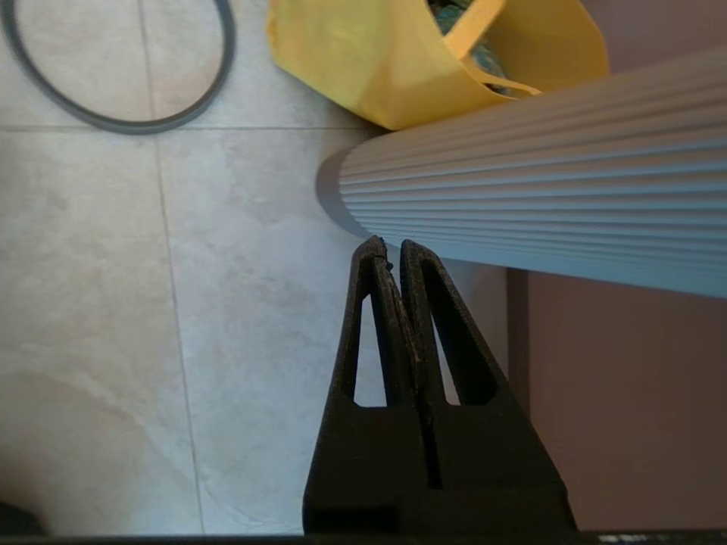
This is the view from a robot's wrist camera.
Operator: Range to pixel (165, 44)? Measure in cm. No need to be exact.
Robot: 61 cm
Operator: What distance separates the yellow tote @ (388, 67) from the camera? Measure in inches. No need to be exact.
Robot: 21 in
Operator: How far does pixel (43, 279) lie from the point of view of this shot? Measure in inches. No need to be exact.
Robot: 23 in
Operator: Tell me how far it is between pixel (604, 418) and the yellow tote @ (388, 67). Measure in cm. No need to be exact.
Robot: 61 cm
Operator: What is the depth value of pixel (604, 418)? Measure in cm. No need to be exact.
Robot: 75 cm
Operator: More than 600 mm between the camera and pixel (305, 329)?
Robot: yes
